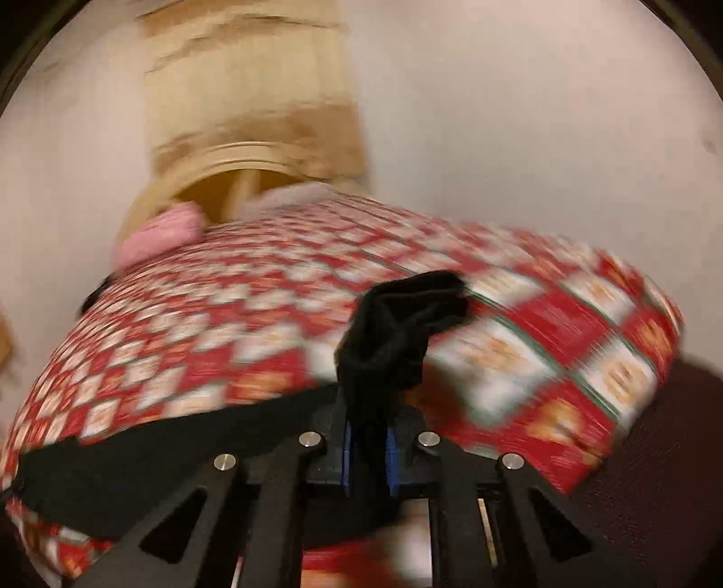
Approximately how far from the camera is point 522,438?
15.3cm

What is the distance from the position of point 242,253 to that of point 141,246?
0.919 metres

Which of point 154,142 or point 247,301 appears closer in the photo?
point 247,301

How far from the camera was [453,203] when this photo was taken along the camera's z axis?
5.731 ft

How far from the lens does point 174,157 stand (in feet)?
4.358

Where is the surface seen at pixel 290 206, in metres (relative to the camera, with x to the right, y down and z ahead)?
(-0.422, -0.596, 1.461)

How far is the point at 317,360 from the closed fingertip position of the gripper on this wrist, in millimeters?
154

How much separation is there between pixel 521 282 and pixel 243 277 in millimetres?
617

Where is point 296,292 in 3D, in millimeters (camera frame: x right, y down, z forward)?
(-133, -37, 534)

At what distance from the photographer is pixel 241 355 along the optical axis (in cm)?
32.8

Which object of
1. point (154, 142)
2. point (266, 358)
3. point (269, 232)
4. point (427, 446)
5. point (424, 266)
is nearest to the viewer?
point (427, 446)

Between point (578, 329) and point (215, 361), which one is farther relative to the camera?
point (215, 361)

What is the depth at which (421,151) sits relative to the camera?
1852 millimetres

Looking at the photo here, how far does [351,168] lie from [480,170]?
2.873 feet

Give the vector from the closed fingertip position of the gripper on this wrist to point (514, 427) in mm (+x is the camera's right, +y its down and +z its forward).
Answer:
(103, 44, 31)

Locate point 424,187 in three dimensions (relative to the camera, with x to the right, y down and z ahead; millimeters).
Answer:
(472, -963, 1990)

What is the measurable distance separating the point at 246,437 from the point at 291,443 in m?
0.169

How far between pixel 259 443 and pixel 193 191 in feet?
6.189

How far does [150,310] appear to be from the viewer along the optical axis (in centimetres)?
60.5

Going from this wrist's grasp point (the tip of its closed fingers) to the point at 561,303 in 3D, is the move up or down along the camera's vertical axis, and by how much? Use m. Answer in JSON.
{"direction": "up", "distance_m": 0.045}

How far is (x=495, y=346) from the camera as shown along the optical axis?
0.228 m

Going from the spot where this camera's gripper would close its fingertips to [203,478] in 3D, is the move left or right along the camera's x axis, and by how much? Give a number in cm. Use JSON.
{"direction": "left", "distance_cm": 4.2}

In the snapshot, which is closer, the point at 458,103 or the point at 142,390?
the point at 142,390

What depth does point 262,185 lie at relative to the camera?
162.9cm

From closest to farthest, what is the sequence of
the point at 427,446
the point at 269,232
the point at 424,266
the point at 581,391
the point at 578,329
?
the point at 427,446 < the point at 581,391 < the point at 578,329 < the point at 424,266 < the point at 269,232

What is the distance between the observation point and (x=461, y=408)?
7.36 inches

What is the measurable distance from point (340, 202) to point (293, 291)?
1017mm
